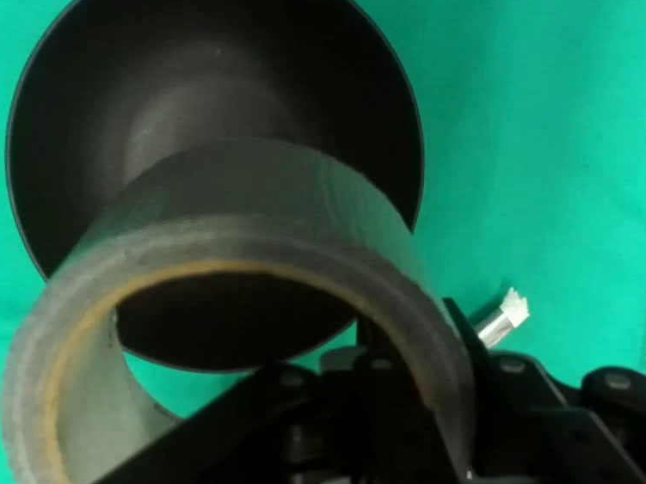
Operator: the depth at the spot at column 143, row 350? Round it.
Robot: 10 in.
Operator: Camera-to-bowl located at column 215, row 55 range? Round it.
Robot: 11 in.
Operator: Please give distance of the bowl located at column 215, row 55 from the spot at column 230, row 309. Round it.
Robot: 5 in.
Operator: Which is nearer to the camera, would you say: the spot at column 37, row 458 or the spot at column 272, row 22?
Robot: The spot at column 37, row 458.
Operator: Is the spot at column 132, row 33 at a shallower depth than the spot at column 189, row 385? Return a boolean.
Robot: True
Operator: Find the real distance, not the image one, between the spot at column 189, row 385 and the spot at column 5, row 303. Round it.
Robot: 4 in.
